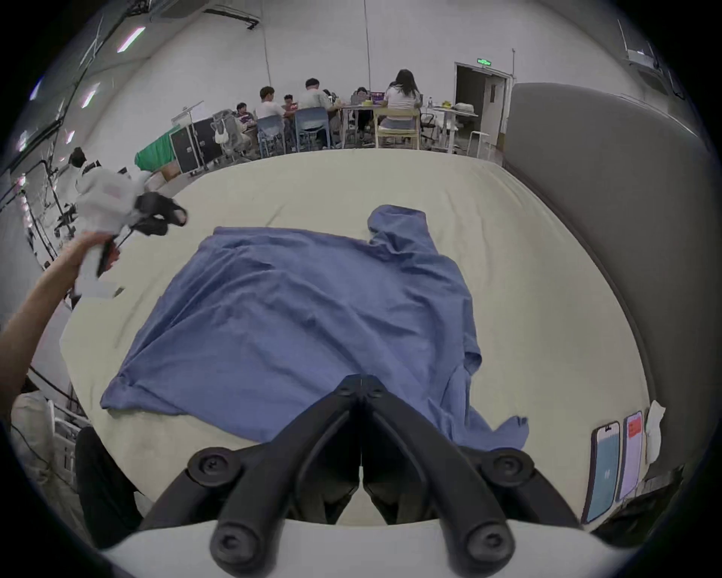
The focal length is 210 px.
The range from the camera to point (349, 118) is 115.4 inches.
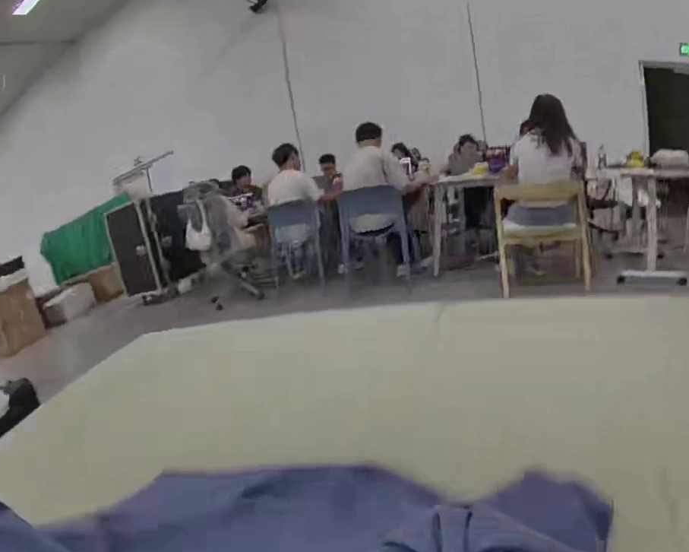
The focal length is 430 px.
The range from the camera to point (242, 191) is 198.5 inches.
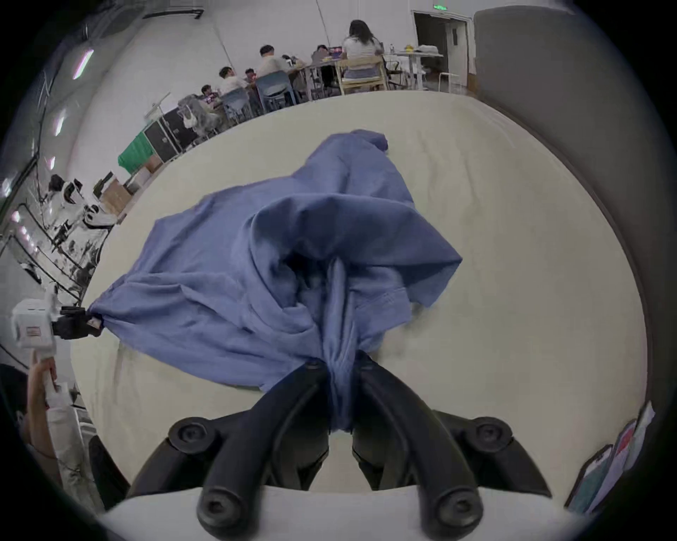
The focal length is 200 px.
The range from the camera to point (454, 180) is 9.9 inches.
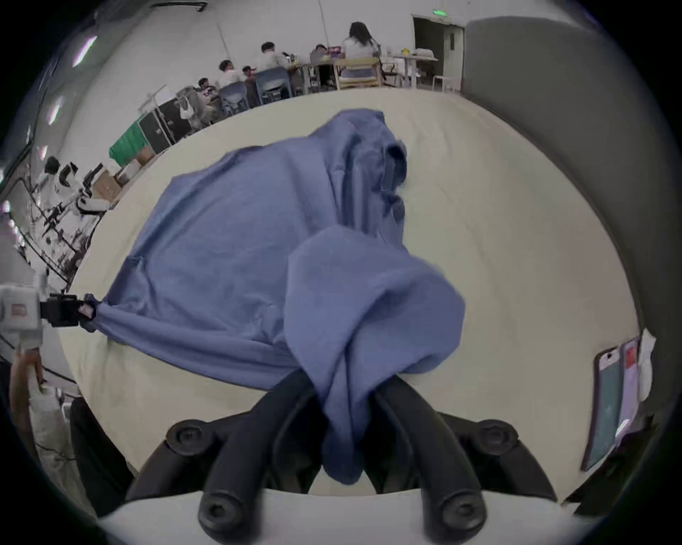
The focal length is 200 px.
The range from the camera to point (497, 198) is 8.9 inches.
